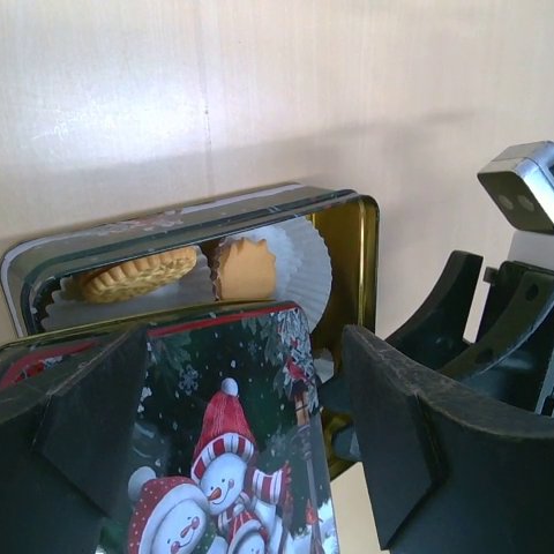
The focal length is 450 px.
The sideways correction needed to align the end effector with the white pleated paper cup at pixel [68, 311] is 0.070 metres left.
Projected onto the approach axis, the distance from the fingertips to the white pleated paper cup at pixel [68, 311] comes to 0.022 metres.
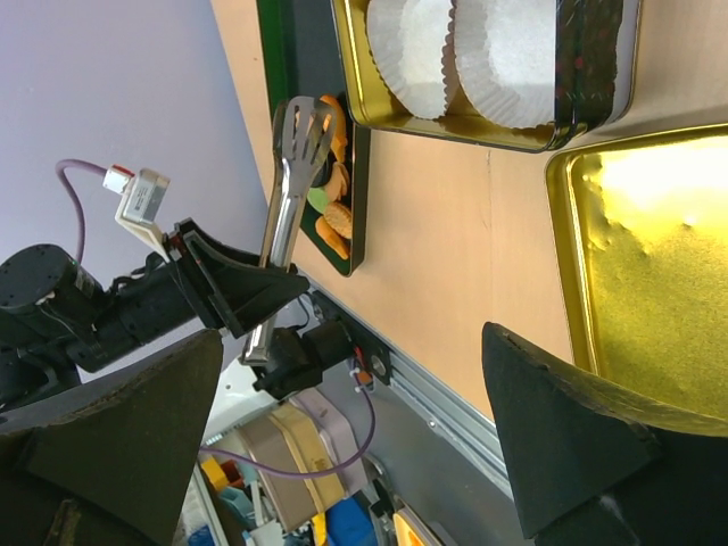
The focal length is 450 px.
The sideways correction needed to align the end effector with the black tray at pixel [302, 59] is 0.059 metres left.
Projected onto the approach axis, the distance from the fingertips to the black tray comes to 0.384 metres.
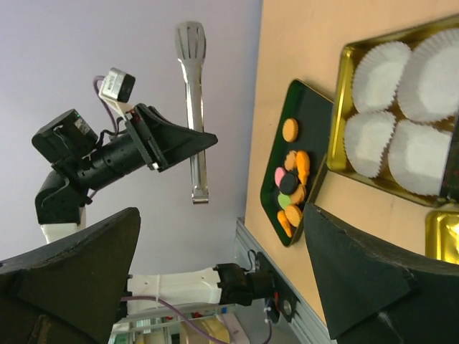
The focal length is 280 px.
The sideways correction needed to align the end effector with the gold tin at pixel [353, 53] is 0.168 metres right.
Projected onto the approach axis, the distance from the fingertips to the gold tin at pixel [353, 53] comes to 0.279 metres.
